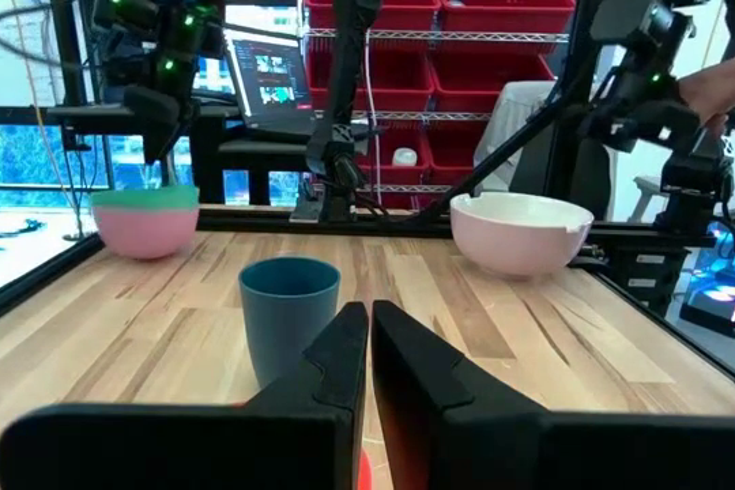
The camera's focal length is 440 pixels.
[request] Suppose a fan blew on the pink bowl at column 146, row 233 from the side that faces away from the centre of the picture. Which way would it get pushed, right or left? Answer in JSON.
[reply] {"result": "right"}
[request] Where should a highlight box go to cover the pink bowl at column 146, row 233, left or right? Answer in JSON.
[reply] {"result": "left"}
